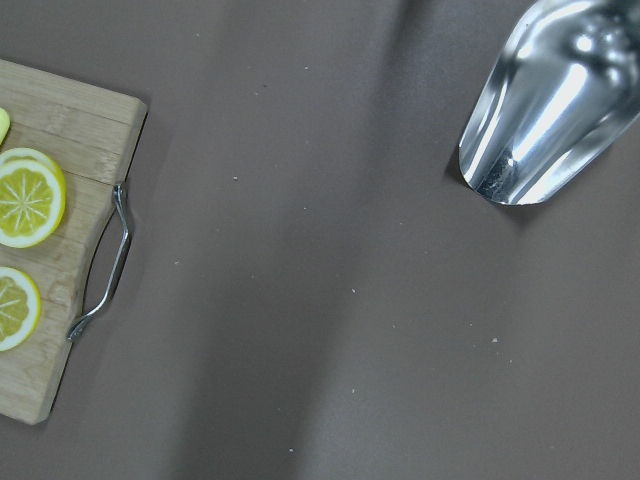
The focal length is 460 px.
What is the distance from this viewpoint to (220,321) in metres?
0.33

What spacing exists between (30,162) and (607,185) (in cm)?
40.1

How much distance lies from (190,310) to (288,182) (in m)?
0.12

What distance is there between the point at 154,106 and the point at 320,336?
210 millimetres

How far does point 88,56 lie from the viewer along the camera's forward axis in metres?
0.35

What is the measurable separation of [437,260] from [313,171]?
110mm

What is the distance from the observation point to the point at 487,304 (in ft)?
1.06

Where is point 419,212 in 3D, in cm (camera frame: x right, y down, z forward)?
(7.0, -1.9, 33.1)

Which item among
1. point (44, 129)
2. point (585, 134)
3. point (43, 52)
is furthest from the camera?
point (43, 52)

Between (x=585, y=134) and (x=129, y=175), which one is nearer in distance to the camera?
(x=585, y=134)

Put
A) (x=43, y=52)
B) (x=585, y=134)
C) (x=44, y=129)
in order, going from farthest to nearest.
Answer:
(x=43, y=52) > (x=44, y=129) > (x=585, y=134)

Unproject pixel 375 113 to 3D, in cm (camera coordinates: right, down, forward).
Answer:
(4.0, -9.1, 33.8)

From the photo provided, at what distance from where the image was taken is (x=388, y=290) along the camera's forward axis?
32.9 cm

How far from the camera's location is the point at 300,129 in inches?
13.38

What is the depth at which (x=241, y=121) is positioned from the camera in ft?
1.12

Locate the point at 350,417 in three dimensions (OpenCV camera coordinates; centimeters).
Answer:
(2.0, 12.5, 32.4)

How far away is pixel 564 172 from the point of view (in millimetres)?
309

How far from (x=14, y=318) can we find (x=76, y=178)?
0.11m

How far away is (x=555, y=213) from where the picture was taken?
0.33 m

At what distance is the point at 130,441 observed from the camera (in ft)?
1.08

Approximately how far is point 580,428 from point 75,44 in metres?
0.46

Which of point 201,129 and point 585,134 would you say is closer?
point 585,134
